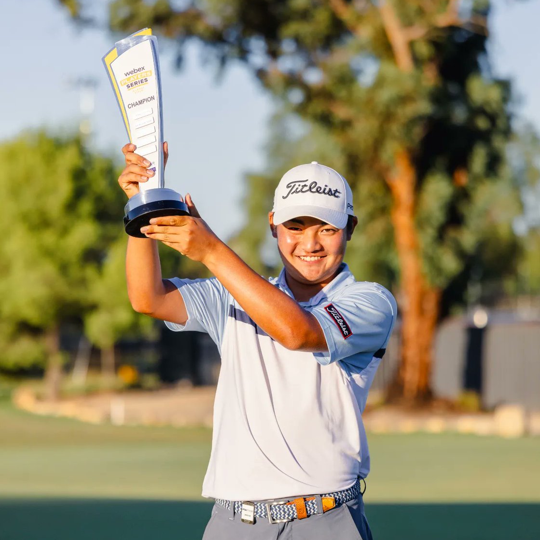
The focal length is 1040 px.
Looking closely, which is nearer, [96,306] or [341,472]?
[341,472]

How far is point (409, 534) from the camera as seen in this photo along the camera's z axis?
9.09 m

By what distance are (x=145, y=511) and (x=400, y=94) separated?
13.5m

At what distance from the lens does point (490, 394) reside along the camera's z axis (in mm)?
27349

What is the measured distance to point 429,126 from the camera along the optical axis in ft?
76.8

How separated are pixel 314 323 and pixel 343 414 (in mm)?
415

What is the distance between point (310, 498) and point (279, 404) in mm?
309

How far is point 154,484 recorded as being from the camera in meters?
12.9

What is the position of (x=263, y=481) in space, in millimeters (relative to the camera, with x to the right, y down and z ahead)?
(-20, 660, 3233)

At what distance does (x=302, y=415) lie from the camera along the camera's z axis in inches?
128

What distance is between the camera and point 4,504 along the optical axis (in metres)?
10.9

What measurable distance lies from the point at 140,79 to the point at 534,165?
50.4 metres

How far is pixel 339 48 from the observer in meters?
24.0

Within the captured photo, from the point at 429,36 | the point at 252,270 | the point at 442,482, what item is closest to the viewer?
the point at 252,270

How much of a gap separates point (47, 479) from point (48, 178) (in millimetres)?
17570

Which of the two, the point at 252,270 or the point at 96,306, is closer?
the point at 252,270

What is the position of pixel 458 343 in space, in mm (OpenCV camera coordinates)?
(5251, 2047, 28885)

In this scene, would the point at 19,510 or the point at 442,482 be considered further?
the point at 442,482

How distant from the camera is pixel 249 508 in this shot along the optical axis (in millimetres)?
3255

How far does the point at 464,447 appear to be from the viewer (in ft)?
56.5

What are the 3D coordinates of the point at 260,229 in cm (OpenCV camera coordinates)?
(-41, -169, 4369)

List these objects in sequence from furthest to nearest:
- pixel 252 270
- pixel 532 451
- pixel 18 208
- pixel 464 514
pixel 18 208 > pixel 532 451 > pixel 464 514 > pixel 252 270

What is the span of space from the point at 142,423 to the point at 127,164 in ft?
66.5
